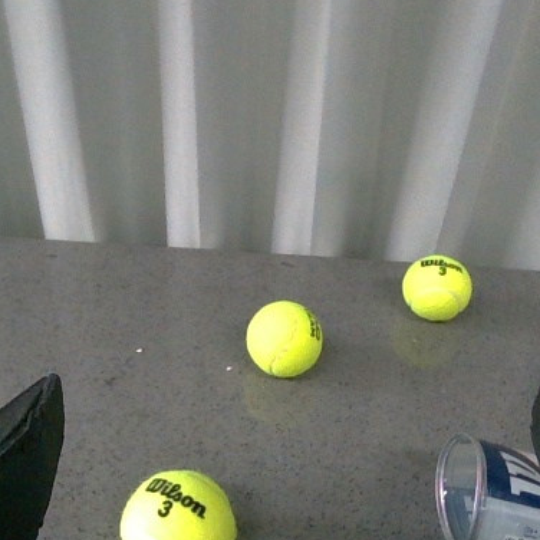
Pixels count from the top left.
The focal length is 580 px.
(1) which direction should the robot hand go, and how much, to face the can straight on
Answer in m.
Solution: right: 0.138 m and down: 0.209 m
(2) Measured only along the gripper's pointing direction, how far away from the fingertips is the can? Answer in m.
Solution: 0.140 m
